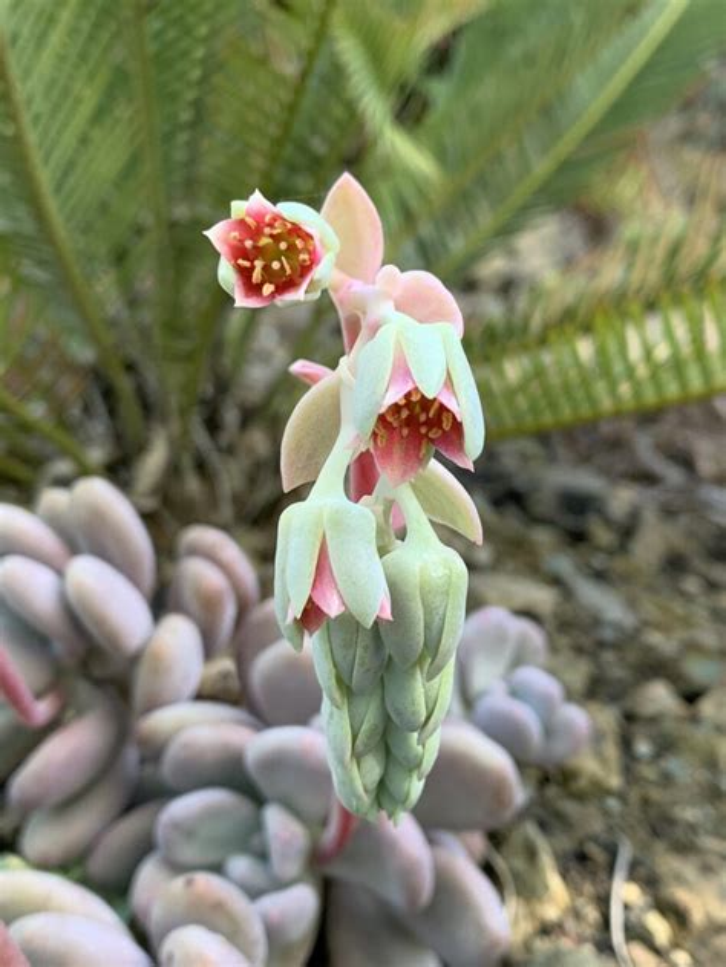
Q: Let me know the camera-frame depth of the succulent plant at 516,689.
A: 26.9 centimeters
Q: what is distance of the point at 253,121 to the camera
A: 33.2 centimeters
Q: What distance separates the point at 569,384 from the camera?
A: 31.9 centimeters
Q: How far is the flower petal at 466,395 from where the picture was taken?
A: 16.7 centimeters
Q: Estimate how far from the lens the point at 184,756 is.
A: 23.7 centimeters
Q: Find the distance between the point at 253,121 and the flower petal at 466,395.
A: 18.2 centimeters
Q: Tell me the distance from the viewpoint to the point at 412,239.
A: 36.5 centimeters
